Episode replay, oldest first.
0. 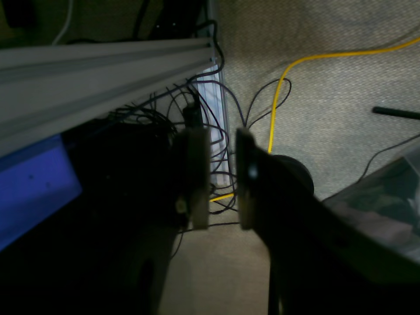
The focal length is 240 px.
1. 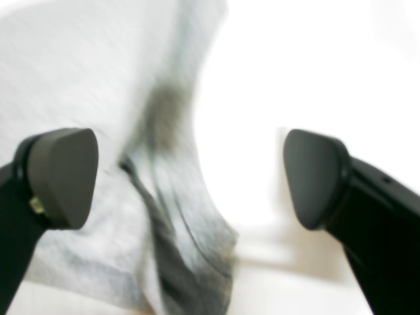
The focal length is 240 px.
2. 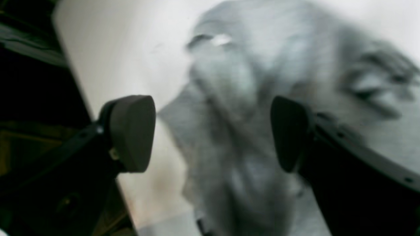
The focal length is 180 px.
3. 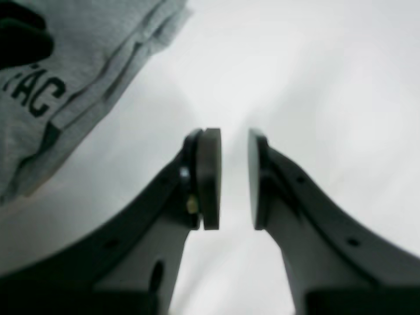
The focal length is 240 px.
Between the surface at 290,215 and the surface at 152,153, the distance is 7.3 in.
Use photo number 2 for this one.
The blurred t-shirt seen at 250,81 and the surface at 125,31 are 11.0 in apart.
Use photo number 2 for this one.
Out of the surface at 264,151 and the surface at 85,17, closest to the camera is the surface at 264,151.
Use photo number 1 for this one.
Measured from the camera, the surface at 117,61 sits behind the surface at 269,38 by 1.2 in.
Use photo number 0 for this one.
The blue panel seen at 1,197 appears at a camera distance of 5.4 in.
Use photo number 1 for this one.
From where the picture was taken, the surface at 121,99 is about 6.7 in away.
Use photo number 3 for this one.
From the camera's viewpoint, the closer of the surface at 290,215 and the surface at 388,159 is the surface at 290,215.
